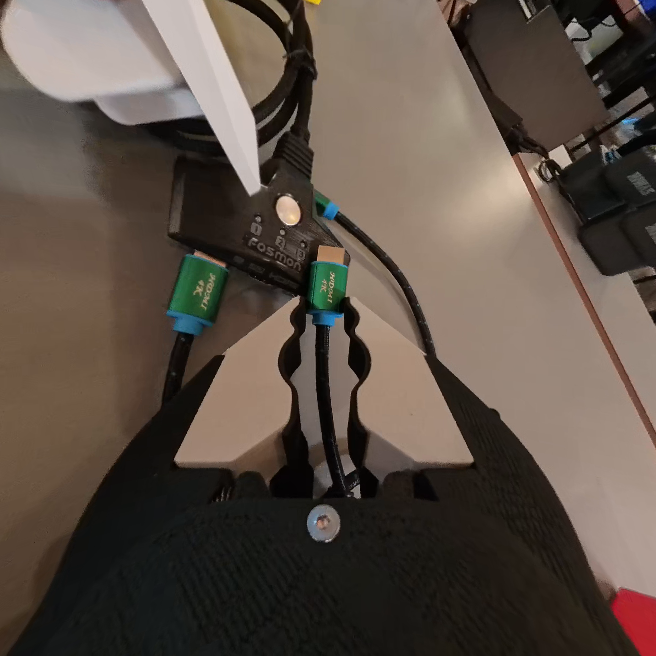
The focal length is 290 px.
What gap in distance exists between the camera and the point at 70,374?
0.382 feet

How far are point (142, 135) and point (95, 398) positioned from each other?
139mm

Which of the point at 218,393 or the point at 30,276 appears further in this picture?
the point at 30,276

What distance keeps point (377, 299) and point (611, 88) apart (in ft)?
6.663

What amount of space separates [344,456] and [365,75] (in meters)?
0.317

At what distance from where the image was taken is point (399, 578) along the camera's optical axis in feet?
0.145

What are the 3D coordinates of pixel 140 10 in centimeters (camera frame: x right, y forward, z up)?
(-5.6, 8.4, 9.5)

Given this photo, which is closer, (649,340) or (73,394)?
(73,394)

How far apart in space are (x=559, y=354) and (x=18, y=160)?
0.414m

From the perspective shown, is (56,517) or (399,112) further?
(399,112)

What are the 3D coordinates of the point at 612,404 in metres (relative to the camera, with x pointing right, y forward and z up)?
(0.301, 0.307, -0.081)

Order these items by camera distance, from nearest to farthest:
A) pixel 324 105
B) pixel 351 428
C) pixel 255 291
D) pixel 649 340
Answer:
pixel 351 428
pixel 255 291
pixel 324 105
pixel 649 340

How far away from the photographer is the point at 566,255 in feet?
1.151

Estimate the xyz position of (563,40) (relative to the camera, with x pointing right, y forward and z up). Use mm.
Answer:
(311, 375, 382)

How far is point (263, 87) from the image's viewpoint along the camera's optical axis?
20.0cm

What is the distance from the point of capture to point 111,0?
82 mm

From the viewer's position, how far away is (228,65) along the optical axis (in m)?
0.094

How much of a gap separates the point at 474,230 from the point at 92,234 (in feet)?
0.957

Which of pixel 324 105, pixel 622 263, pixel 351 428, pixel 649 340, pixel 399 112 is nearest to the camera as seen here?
pixel 351 428

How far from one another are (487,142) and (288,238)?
327mm

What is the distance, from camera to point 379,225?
0.218m

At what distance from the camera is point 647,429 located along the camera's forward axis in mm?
326

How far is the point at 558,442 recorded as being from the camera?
249 millimetres
